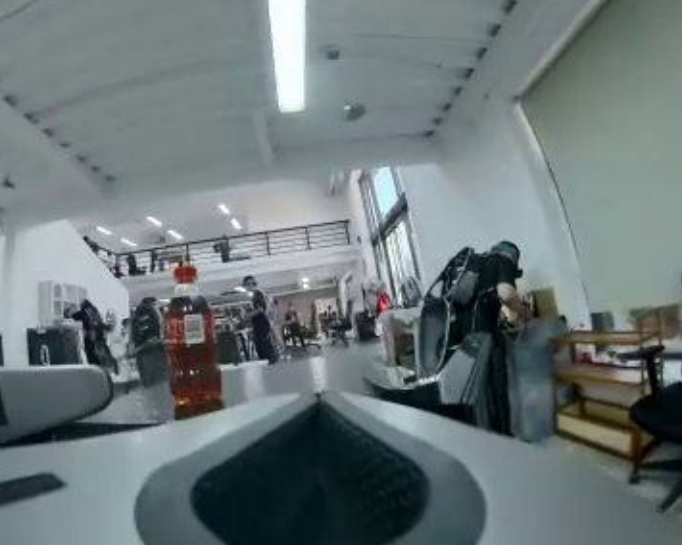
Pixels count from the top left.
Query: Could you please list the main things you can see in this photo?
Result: I can see a bottle with a red cap, several people, a wooden shelf, a black chair, windows, ceiling lights and an upper level with a railing.
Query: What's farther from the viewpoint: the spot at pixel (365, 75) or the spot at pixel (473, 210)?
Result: the spot at pixel (473, 210)
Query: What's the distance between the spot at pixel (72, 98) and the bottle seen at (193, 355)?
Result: 2.46 meters
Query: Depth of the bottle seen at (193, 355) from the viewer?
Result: 0.30 meters
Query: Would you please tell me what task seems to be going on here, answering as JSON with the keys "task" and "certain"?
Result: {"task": "possibly reaching towards a bottle standing on a surface", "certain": false}
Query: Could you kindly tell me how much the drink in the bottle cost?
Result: I'm sorry, but I can't tell the drink's price from this photo.
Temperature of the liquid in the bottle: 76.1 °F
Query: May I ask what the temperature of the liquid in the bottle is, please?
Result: It is 76.1 °F.
